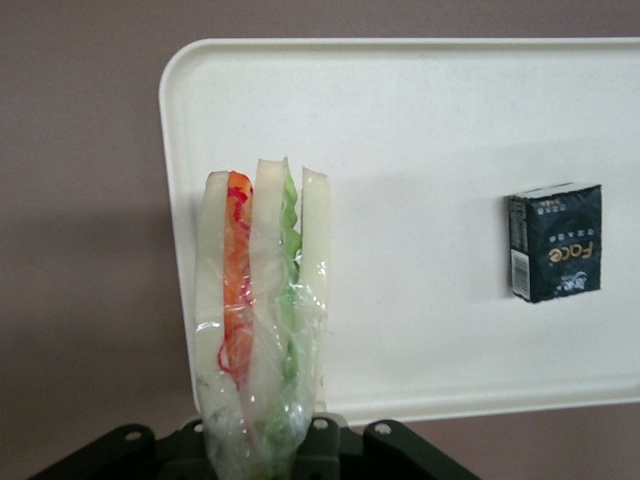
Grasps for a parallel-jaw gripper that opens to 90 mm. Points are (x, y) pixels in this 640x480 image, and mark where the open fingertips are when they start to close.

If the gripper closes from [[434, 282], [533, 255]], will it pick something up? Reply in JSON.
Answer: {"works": false, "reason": "finger_hits_object"}

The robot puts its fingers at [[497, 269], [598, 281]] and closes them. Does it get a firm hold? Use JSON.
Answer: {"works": true}

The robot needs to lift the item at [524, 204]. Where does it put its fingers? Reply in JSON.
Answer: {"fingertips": [[495, 241], [604, 227]]}

